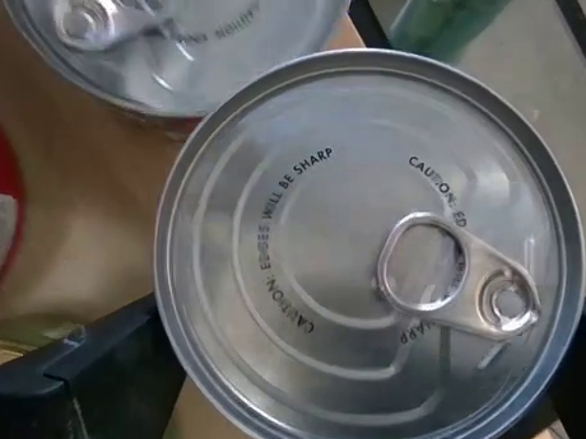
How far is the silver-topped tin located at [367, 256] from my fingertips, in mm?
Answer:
33
